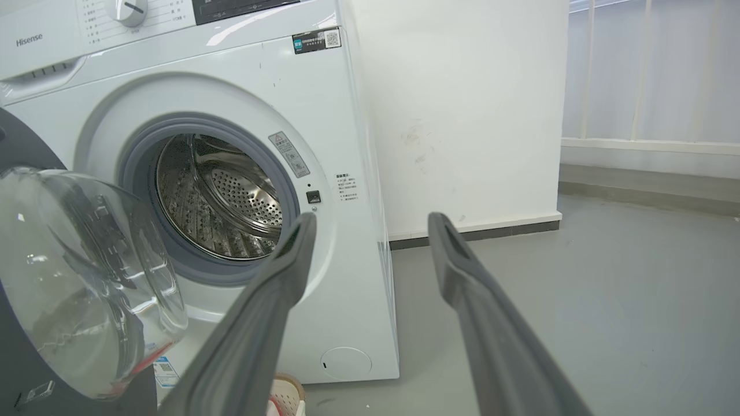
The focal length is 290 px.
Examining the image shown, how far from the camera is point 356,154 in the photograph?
0.45 metres

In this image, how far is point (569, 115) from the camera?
4.621ft

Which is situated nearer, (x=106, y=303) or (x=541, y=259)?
(x=106, y=303)

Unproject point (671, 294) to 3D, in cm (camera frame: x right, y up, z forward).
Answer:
(83.8, -24.6, 74.3)

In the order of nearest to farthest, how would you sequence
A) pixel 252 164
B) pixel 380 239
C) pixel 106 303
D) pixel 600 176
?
pixel 106 303, pixel 380 239, pixel 252 164, pixel 600 176

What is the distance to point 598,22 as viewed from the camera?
3.962 ft

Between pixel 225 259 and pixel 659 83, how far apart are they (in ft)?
5.77

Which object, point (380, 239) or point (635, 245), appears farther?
point (635, 245)

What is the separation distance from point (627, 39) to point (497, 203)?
93.5 centimetres

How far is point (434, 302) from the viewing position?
2.879 feet

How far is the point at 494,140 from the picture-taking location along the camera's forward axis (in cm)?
101.0

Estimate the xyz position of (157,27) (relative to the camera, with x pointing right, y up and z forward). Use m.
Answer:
(-0.300, 0.255, 0.400)

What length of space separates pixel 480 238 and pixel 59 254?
1.17 metres

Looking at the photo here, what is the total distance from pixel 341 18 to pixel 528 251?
0.99 meters

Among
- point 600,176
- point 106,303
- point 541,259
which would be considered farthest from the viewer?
point 600,176

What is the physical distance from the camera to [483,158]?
1.03m

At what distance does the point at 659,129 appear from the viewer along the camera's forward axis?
3.988ft

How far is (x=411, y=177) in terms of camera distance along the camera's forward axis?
3.514ft

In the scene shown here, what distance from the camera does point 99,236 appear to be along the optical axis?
0.34 m

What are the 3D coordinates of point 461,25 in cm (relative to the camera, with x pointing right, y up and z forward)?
(29.5, 55.9, 88.0)

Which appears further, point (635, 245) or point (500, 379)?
point (635, 245)

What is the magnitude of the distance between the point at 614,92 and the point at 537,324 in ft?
3.97

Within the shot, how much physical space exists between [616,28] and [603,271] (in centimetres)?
107.2
